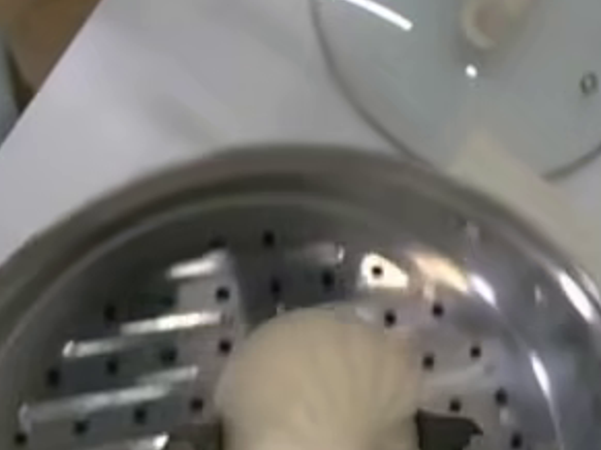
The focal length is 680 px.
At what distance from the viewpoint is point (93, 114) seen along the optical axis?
454mm

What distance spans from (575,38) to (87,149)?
14.58 inches

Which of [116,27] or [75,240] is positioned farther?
[116,27]

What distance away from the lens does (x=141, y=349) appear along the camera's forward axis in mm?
294

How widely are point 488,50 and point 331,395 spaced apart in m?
0.371

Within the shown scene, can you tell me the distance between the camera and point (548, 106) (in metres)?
0.518

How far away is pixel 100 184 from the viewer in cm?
44.8

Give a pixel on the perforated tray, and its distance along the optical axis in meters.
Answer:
(114, 360), 0.292 meters

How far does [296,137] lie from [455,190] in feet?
0.743

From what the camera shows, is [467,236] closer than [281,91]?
Yes

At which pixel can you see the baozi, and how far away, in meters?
[319, 401], 0.222 meters

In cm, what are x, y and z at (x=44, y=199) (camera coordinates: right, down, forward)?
(-16.4, -1.6, 44.0)

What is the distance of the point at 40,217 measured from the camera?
1.438 feet

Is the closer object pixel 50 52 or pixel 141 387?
pixel 141 387

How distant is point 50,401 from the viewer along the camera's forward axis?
11.12 inches

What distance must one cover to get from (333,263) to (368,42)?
236 mm

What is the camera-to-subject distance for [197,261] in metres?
0.304

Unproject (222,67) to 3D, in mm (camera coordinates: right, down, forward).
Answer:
(-53, -106, 475)

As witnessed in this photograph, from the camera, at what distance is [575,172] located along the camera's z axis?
516 mm
